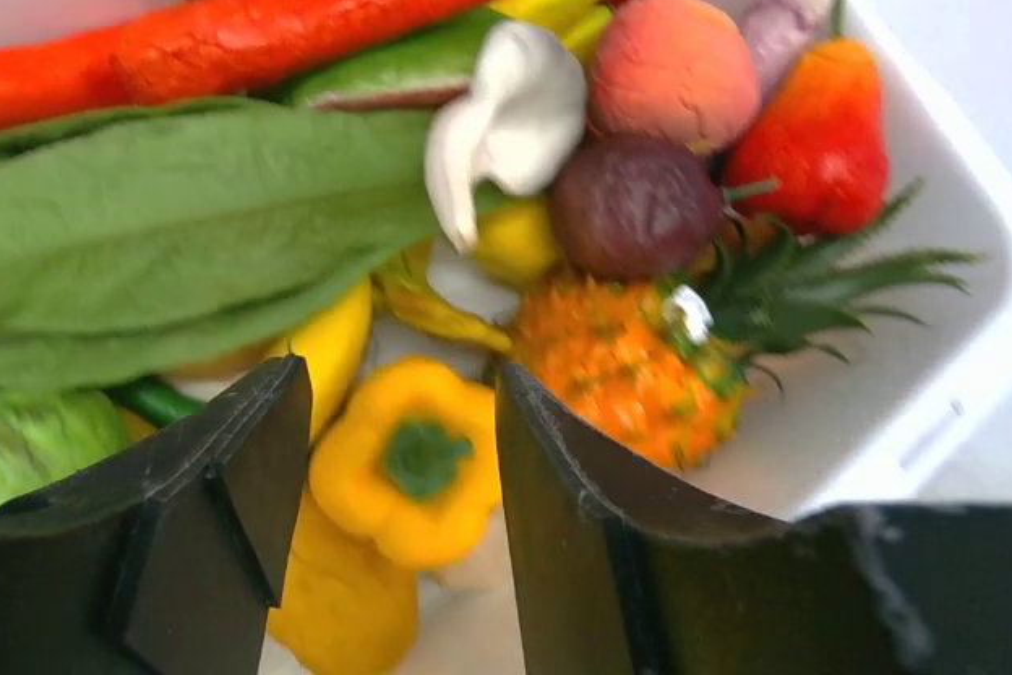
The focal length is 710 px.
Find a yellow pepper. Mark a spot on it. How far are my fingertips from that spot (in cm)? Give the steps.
Where the fingertips would meet: pixel (398, 371), depth: about 14.9 cm
Yellow pepper: pixel (404, 456), depth: about 24.0 cm
Forward = object depth - fingertip depth = 24.0 - 14.9 = 9.1 cm
Right of the fingertips: about -0.1 cm
Down from the fingertips: about 3.9 cm
Straight-line distance = sqrt(forward^2 + right^2 + down^2) = sqrt(9.1^2 + (-0.1)^2 + 3.9^2) = 9.9 cm
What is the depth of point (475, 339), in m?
0.27
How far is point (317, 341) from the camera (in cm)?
25.9
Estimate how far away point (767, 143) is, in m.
0.27
